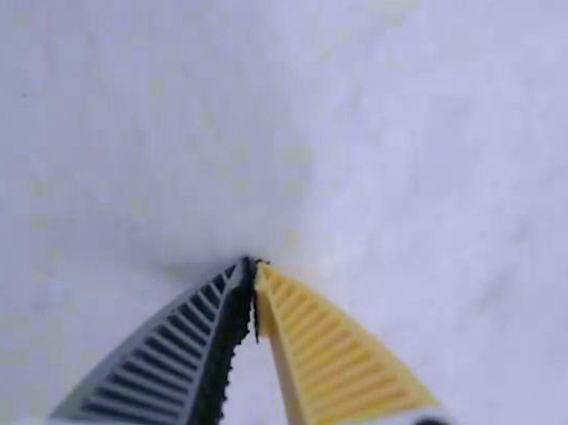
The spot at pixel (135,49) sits 11 cm from the camera.
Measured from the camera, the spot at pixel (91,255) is 12 cm away.
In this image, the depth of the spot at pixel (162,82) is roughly 11 cm.
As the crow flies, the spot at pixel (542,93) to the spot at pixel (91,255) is 12 cm.
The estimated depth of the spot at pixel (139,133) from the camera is 12 cm.
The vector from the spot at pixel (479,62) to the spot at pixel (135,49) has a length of 8 cm.
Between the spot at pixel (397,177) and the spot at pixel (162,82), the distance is 6 cm.
